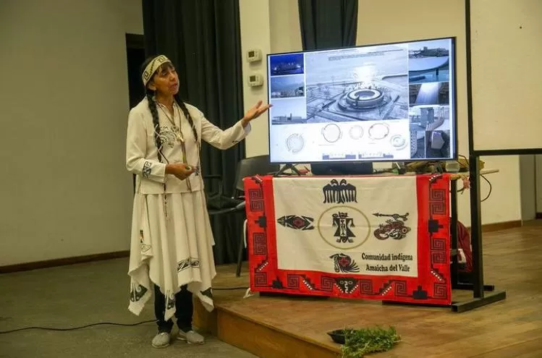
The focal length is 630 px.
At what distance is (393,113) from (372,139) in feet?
0.54

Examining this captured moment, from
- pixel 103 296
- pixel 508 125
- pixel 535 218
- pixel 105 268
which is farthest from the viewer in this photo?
pixel 535 218

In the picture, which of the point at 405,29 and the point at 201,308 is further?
the point at 405,29

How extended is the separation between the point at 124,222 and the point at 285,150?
315 cm

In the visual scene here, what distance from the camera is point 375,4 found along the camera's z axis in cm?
533

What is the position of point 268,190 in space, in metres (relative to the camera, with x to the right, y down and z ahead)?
(-0.01, 0.06, 3.17)

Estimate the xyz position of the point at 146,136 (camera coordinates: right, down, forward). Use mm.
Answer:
(-570, -195, 2900)

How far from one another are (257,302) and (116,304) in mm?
1203

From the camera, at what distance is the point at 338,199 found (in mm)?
2986

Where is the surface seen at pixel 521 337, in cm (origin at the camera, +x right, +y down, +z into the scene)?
(93, 59, 235)

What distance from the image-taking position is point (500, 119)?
112 inches

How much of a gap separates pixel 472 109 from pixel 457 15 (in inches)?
111

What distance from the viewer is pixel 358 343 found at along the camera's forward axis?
7.47 ft

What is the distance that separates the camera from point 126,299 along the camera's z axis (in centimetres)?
410

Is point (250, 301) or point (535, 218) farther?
point (535, 218)

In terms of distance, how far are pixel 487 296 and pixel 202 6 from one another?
309 cm

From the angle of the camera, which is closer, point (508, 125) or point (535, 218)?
point (508, 125)

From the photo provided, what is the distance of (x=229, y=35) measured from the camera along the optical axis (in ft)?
15.4

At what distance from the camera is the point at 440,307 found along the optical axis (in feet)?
9.34

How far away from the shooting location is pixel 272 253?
3.17 metres

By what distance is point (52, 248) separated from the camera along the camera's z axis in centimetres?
561

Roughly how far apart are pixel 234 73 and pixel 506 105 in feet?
7.62

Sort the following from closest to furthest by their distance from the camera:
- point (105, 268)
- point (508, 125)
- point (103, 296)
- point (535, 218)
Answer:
1. point (508, 125)
2. point (103, 296)
3. point (105, 268)
4. point (535, 218)
